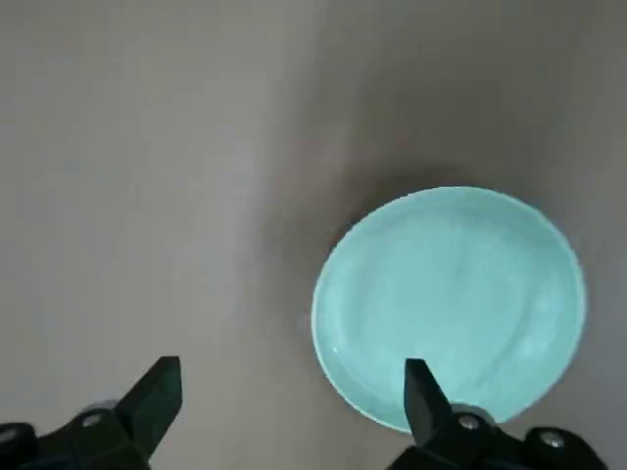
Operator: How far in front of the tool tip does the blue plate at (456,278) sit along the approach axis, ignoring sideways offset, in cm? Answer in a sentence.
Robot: Measured along the approach axis, the fingertips are short of the blue plate at (456,278) by 15.0 centimetres.
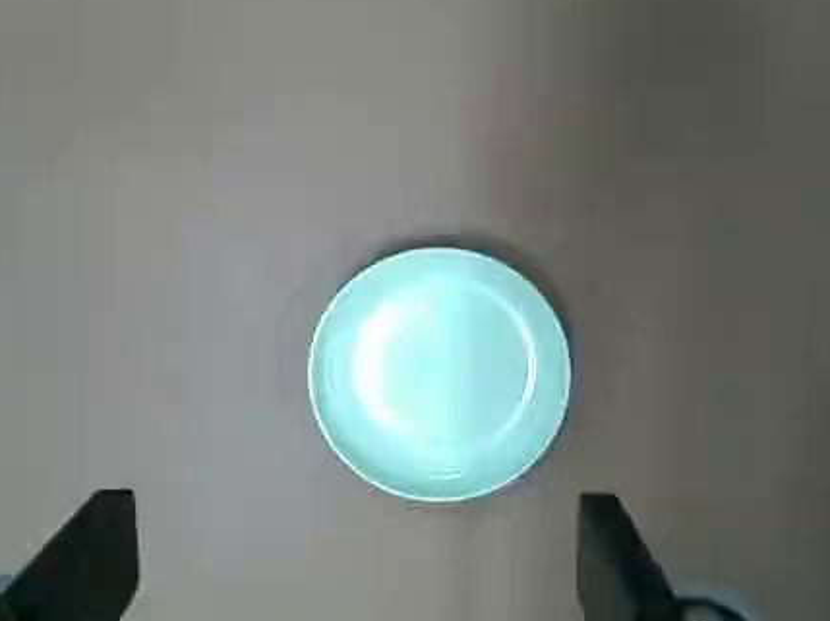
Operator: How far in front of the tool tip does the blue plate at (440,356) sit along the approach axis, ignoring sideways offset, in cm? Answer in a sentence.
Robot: Measured along the approach axis, the fingertips are short of the blue plate at (440,356) by 43.4 centimetres.
